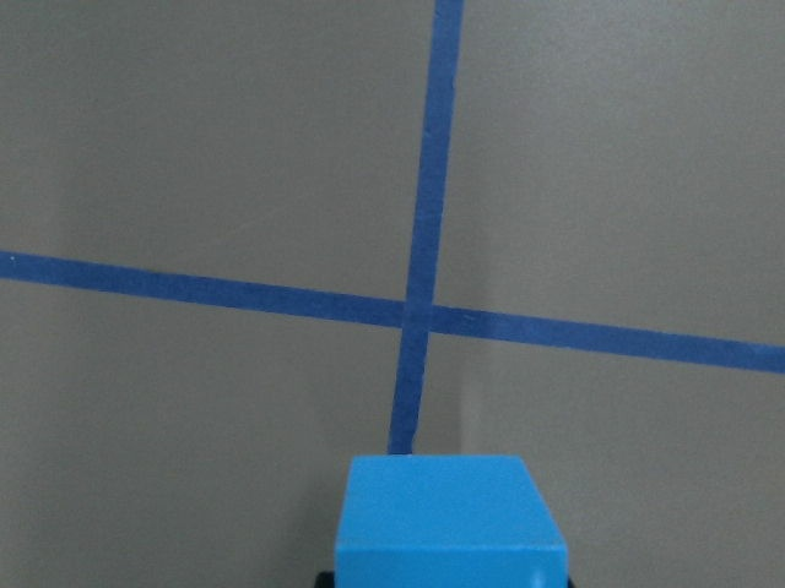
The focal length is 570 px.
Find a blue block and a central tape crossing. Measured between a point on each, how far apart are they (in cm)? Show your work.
Blue block: pixel (429, 521), depth ≈ 12.4 cm
Central tape crossing: pixel (445, 42), depth ≈ 19.8 cm
Offset in the image plane ≈ 13.8 cm
Depth offset = 19.8 − 12.4 = 7.4 cm
Total distance = √(offset in the image plane² + depth offset²) = √(13.8² + 7.4²) = 15.7 cm
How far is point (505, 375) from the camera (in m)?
0.206
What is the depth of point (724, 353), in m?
0.205
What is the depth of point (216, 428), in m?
0.208
